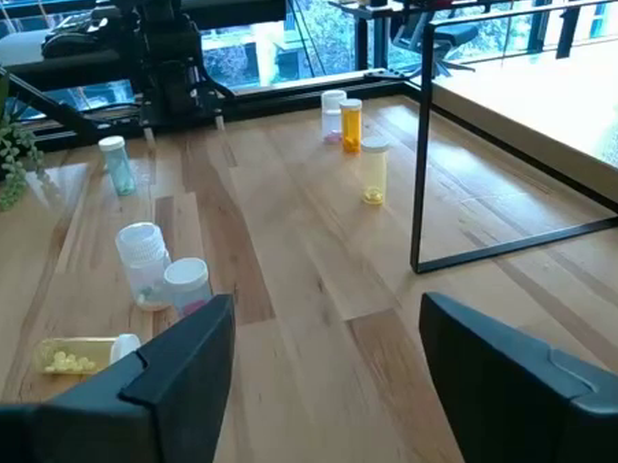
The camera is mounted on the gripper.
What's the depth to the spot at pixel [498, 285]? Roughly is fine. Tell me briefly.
Looks like 335 mm.

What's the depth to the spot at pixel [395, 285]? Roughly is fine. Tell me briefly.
Looks like 342 mm.

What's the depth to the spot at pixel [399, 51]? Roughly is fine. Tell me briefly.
Looks like 3310 mm.

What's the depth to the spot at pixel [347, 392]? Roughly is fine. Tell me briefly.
Looks like 262 mm.

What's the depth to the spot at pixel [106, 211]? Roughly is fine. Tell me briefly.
Looks like 472 mm.

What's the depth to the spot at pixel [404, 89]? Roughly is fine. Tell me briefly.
Looks like 744 mm.

